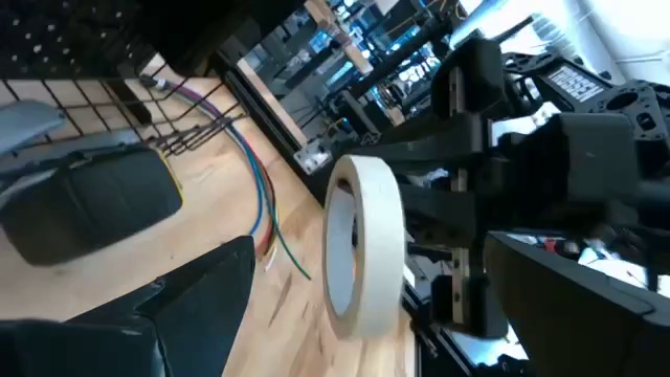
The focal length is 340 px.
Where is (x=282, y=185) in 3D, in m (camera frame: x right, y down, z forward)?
(-0.100, -0.011, 0.607)

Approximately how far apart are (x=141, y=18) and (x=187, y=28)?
0.047 m

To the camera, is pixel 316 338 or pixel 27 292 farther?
pixel 316 338

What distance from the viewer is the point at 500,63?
21.2 cm

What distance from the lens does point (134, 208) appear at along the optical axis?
7.63 inches

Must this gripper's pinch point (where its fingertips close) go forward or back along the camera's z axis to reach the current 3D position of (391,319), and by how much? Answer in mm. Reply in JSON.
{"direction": "forward", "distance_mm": 43}

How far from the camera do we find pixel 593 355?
0.065 meters

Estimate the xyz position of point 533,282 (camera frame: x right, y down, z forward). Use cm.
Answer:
(4.7, 2.2, 8.1)

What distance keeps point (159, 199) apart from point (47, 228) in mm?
57

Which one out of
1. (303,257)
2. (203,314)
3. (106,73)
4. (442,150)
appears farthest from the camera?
(303,257)

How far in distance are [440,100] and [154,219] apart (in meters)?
0.213

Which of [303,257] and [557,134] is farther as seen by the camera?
[303,257]

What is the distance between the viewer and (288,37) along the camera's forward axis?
6.737 ft

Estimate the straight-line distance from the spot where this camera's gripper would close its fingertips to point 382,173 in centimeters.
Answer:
6.4

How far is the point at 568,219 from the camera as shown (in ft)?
0.545

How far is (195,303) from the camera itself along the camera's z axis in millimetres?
69

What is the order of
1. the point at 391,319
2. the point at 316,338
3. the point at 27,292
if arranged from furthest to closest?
the point at 316,338, the point at 27,292, the point at 391,319

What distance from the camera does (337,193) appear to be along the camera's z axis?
0.713 ft

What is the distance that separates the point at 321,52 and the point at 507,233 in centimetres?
239.4

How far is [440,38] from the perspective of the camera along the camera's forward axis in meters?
1.103

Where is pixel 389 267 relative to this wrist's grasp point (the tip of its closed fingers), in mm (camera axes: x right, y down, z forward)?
(12, 13, 36)

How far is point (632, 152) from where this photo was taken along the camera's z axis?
15.5 centimetres

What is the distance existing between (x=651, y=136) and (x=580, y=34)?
4.503 m

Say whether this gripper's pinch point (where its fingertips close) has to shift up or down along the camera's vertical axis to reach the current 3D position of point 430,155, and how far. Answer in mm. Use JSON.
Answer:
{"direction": "up", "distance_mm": 40}

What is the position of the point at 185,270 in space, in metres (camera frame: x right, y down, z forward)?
(-0.034, 0.018, 0.076)

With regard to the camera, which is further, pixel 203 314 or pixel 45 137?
pixel 45 137

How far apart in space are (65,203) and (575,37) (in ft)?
15.454
